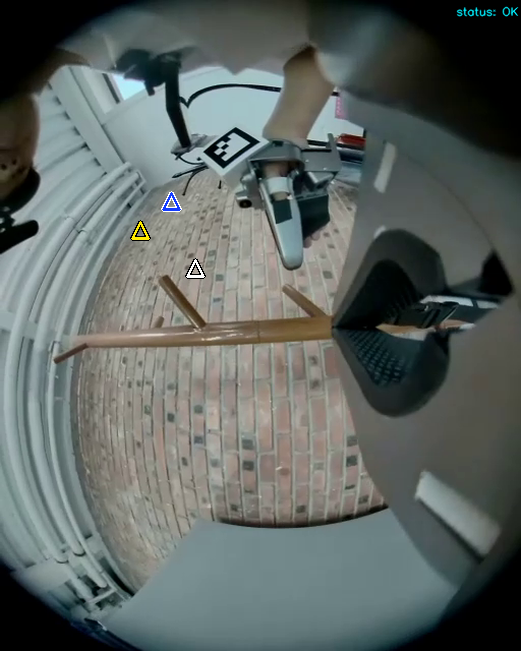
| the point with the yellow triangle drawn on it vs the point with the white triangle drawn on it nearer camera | the point with the white triangle drawn on it |
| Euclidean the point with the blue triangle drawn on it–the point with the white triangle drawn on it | 965 mm |
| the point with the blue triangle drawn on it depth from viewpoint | 992 mm |
